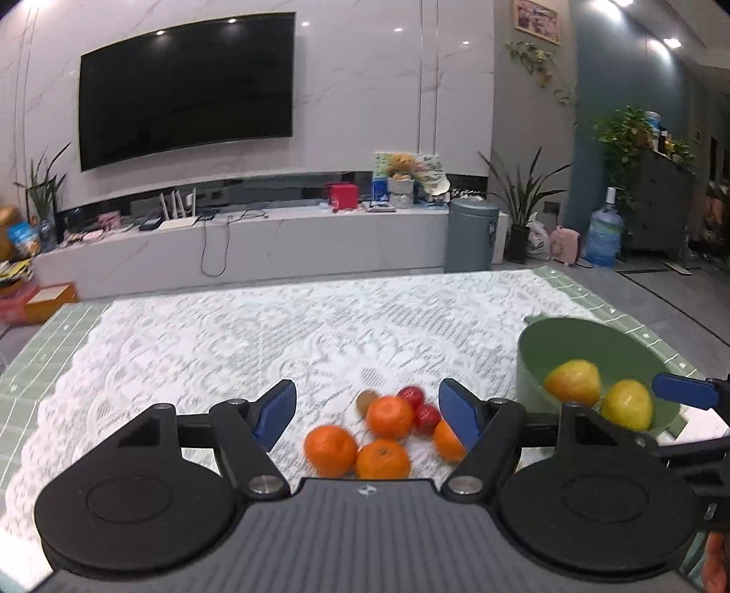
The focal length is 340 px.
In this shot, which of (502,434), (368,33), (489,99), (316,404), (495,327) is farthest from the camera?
(489,99)

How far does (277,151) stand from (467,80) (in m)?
1.183

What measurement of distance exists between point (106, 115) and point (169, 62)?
0.429 metres

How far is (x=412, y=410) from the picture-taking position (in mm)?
306

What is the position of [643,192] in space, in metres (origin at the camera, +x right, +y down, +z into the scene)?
(2.213, -0.894, 1.924)

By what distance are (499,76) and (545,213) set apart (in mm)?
1036

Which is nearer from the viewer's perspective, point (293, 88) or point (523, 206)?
point (293, 88)

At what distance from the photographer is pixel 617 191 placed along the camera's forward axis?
1.941m

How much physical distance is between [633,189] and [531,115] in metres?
1.063

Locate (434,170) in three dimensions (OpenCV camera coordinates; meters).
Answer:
(0.388, -0.758, 1.797)

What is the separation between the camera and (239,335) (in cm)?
46.3

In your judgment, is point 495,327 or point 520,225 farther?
point 520,225

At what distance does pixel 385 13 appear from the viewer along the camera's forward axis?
1348mm

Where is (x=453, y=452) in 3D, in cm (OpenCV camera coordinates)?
(7.5, 12.6, 26.6)

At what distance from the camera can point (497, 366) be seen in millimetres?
409

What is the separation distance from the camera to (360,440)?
0.306 m

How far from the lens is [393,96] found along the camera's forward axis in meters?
1.605

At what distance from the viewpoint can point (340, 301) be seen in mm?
565

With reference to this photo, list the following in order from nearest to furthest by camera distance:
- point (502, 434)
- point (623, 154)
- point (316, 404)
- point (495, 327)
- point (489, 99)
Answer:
1. point (502, 434)
2. point (316, 404)
3. point (495, 327)
4. point (489, 99)
5. point (623, 154)

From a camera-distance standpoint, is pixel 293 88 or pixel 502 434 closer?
pixel 502 434

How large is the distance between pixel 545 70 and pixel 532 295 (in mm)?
2087

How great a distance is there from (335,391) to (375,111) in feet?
5.557

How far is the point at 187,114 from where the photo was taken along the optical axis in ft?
4.312
